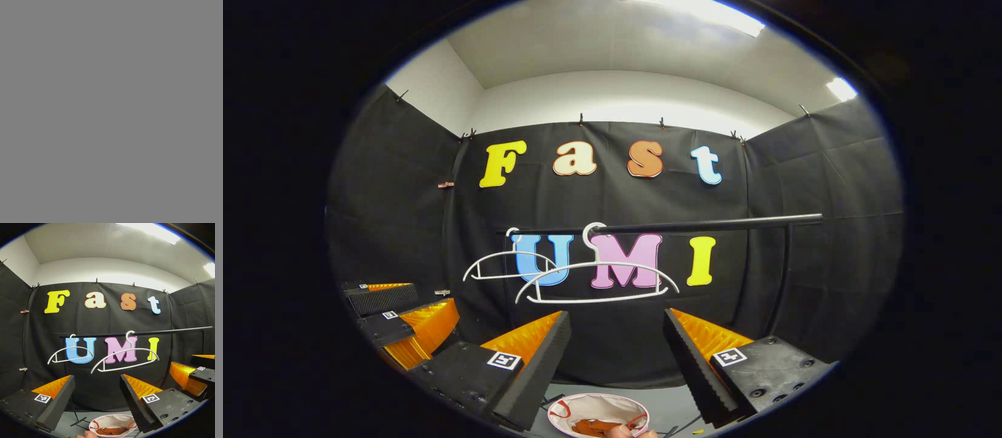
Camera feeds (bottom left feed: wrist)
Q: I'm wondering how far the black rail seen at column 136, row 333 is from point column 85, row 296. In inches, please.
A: 32.6
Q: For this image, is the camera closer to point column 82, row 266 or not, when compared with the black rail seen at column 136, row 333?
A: No
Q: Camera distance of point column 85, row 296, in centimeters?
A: 100.7
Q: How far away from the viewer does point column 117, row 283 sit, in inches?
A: 44.2
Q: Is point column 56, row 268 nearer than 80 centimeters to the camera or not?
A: No
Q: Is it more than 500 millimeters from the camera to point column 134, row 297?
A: Yes
